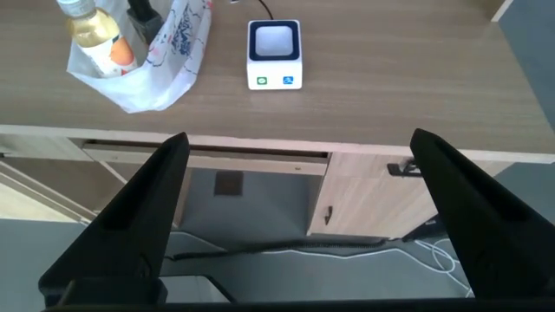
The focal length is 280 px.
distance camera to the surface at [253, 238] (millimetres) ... 1064
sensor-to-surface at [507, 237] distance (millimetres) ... 71
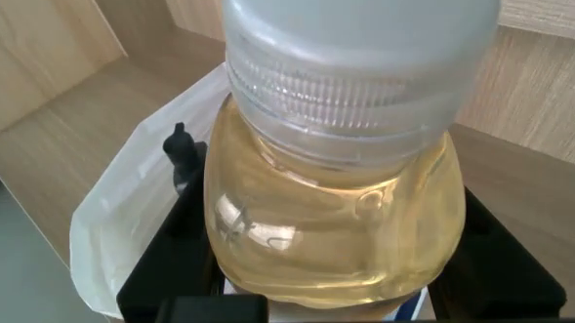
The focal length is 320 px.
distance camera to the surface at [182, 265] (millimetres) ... 78
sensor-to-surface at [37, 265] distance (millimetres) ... 1259
